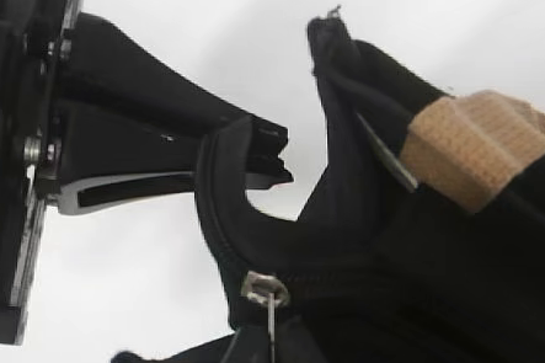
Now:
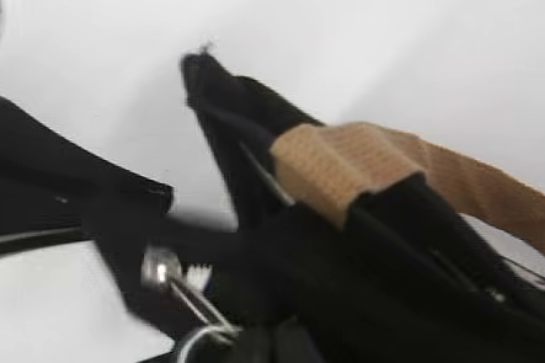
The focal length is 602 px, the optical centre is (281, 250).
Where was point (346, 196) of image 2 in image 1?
[499, 178]
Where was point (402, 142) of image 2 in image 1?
[521, 111]
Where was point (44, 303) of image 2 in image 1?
[114, 267]
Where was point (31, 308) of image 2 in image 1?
[100, 272]
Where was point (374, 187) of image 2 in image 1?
[520, 168]
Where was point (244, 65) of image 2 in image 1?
hidden
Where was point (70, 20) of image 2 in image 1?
out of view
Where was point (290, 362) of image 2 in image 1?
on the gripper
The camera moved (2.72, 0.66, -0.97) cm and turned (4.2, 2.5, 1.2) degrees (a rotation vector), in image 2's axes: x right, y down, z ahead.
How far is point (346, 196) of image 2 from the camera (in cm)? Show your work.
Same point in image 1: (499, 178)
Lens distortion: small
Corrected for the turn = (499, 178) rotated by (-4.2, -2.5, -1.2) degrees = (467, 219)
Disparity in x = 467 − 346 = 121 px
Pixels from centre = 467 − 281 = 186 px
Depth = (focal length × move right − pixels from centre × move ahead) / disparity = (602 × 2.72 − 186 × (-0.97)) / 121 = (1637.44 − (-180.42)) / 121 = 1817.86 / 121 = 15.0 cm
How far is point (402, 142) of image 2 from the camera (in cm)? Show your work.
Same point in image 1: (521, 111)
Lens distortion: small
Corrected for the turn = (521, 111) rotated by (-4.2, -2.5, -1.2) degrees = (486, 154)
Disparity in x = 486 − 402 = 84 px
Pixels from centre = 486 − 281 = 205 px
Depth = (focal length × move right − pixels from centre × move ahead) / disparity = (602 × 2.72 − 205 × (-0.97)) / 84 = (1637.44 − (-198.85)) / 84 = 1836.29 / 84 = 21.9 cm
